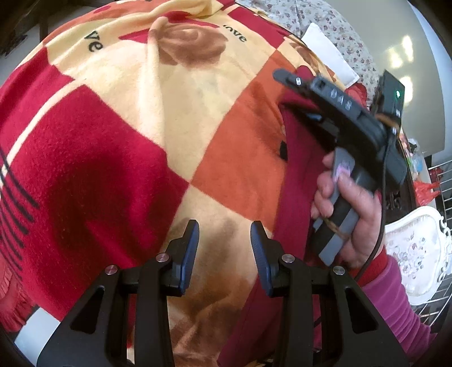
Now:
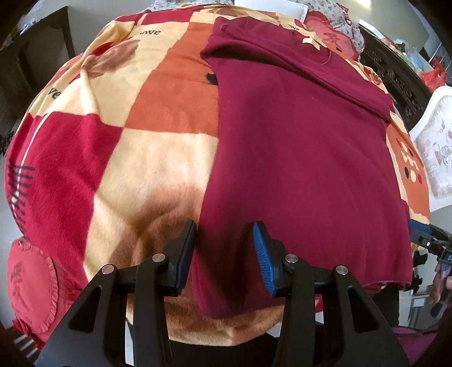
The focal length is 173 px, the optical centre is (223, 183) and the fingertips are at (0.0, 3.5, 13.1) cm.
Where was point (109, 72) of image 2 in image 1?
[184, 66]
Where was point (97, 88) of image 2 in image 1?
[165, 85]
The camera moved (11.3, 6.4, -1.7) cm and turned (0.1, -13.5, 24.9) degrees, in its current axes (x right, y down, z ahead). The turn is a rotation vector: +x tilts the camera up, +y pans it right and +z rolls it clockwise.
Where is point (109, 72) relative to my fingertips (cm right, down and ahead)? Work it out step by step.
Same point in image 1: (184, 66)
Lens distortion: too large to triangulate
Estimated depth ≈ 17.1 cm
Right of the camera ≈ -16.4 cm
Down from the camera ≈ -16.1 cm
Offset = (right, down, depth) - fingertips = (-16.4, -16.1, 17.1) - (0.0, 3.5, 13.1) = (-16.4, -19.6, 4.0) cm
If I closed now, would that point be between the fingertips? no
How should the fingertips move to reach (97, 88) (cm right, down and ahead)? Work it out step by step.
Same point in image 1: (165, 85)
Lens distortion: too large to triangulate
Estimated depth ≈ 15.5 cm
Right of the camera ≈ -16.4 cm
Down from the camera ≈ -12.4 cm
Offset = (right, down, depth) - fingertips = (-16.4, -12.4, 15.5) - (0.0, 3.5, 13.1) = (-16.4, -15.9, 2.4) cm
If I closed now, would that point be between the fingertips? no
